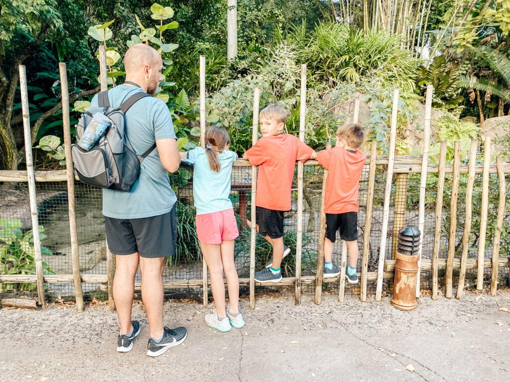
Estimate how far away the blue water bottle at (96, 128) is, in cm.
218.2
